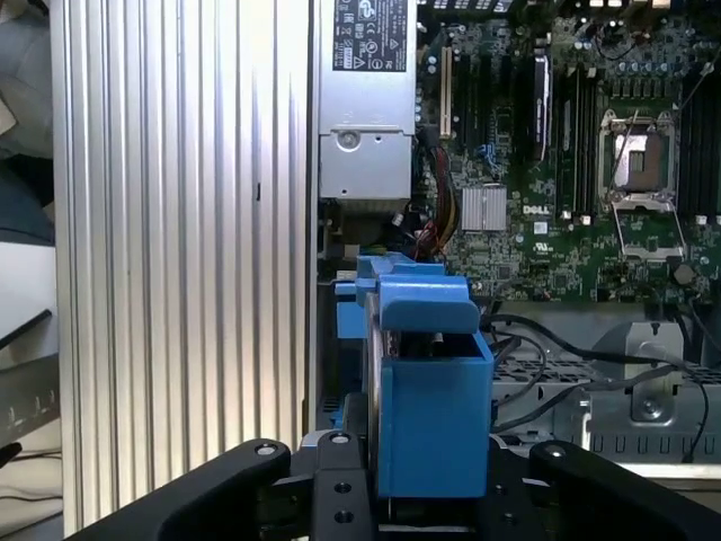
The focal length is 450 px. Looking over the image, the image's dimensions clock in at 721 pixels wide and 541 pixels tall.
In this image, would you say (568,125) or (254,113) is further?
(254,113)

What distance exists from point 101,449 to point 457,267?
424 millimetres

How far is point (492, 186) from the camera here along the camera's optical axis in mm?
447

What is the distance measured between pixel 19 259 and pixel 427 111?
541 mm

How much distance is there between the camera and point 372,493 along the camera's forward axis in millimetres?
96

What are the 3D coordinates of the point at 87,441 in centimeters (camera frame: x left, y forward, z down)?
(29.2, 47.4, 17.7)

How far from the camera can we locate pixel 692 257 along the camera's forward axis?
1.477 ft

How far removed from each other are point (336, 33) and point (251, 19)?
0.214 metres

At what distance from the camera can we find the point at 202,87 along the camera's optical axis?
46.4 cm

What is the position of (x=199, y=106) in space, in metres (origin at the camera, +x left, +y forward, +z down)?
(0.168, 0.465, -0.178)

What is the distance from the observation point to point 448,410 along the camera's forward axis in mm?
92

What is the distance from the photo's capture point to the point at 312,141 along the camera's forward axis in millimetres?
303

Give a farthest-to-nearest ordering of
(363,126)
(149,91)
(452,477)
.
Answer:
1. (149,91)
2. (363,126)
3. (452,477)

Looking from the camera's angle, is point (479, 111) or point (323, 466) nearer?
point (323, 466)

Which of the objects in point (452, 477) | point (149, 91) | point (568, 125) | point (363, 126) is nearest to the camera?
point (452, 477)

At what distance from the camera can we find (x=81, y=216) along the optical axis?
1.539 feet

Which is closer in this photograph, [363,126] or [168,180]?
[363,126]

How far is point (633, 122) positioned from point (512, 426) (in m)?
0.325

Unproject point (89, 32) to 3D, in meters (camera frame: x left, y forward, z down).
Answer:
(0.283, 0.463, -0.256)

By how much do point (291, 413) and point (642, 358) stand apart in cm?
33.6

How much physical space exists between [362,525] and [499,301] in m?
0.411

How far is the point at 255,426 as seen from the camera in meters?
0.476

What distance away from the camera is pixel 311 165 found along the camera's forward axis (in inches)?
11.95
